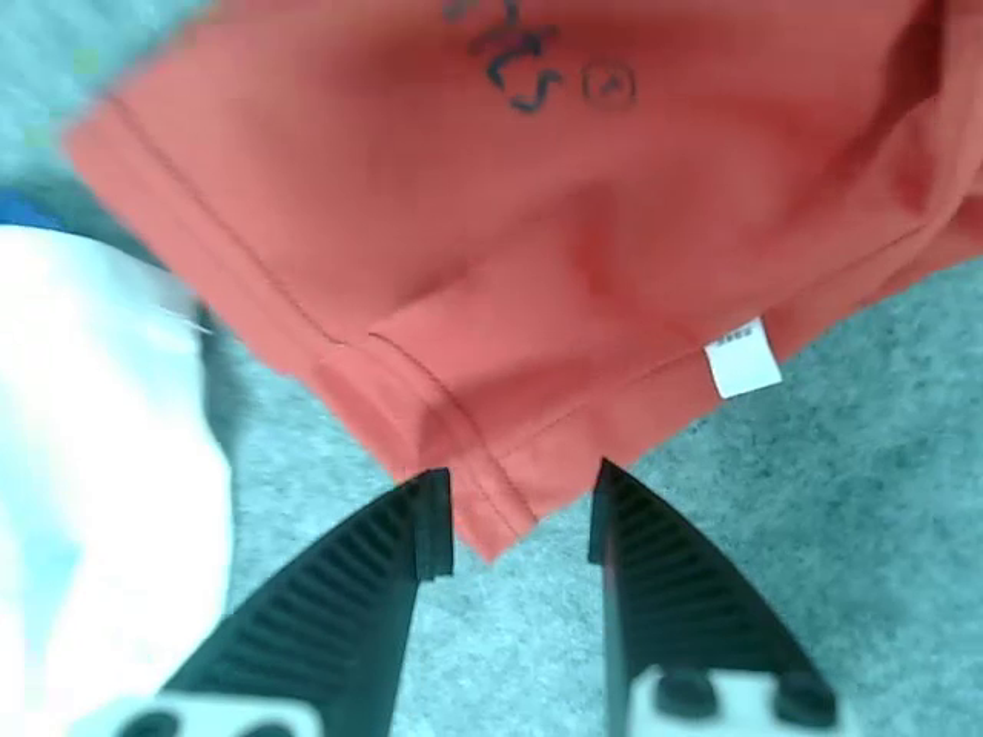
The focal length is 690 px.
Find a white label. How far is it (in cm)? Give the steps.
Position in the image: (742, 355)
Edges: (711, 372), (771, 349)
Apparent size = √((771 - 711)² + (372 - 349)²) = 64 px
Physical size ≈ 1.6 cm
Distance = focal length · physical size / apparent size = 690 · 1.6 / 64 = 17.2 cm
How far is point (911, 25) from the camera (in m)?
0.150
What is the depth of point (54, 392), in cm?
16.2
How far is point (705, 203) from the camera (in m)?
0.162
